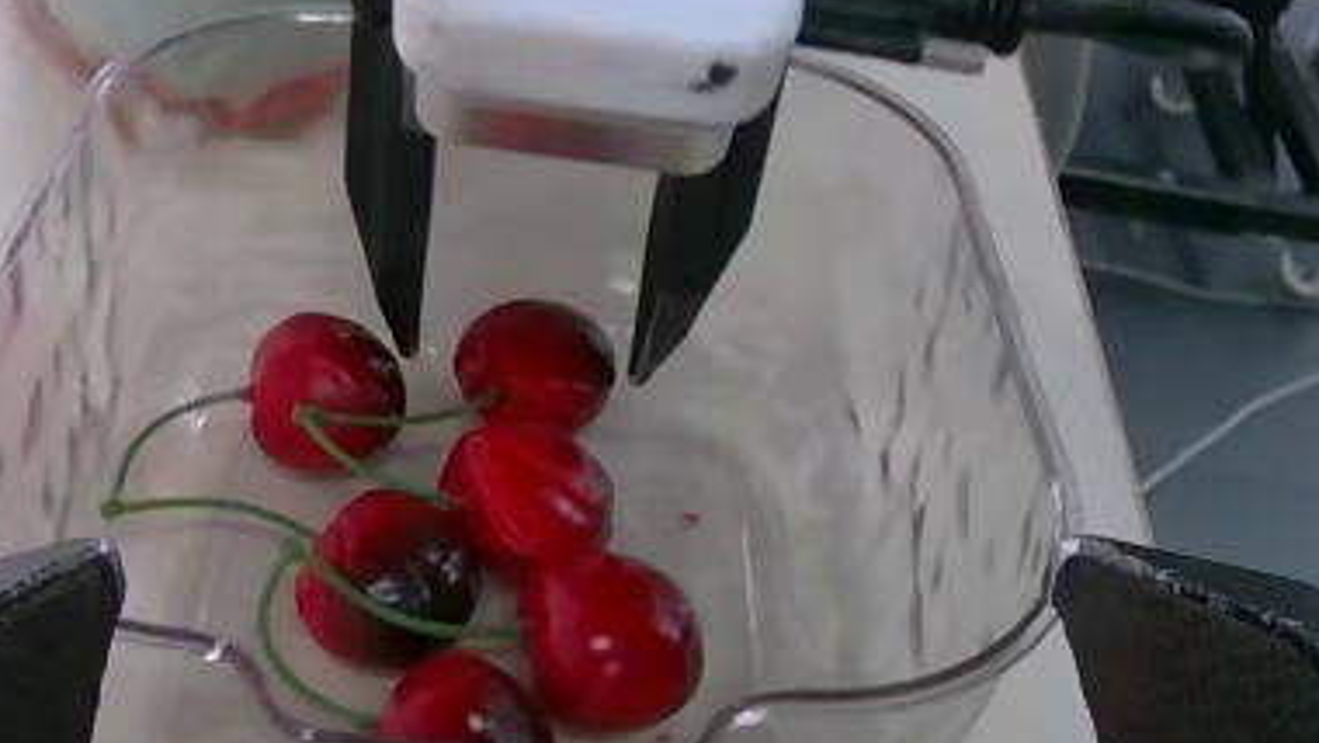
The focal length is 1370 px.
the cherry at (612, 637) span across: 27 mm
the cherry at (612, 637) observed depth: 217 mm
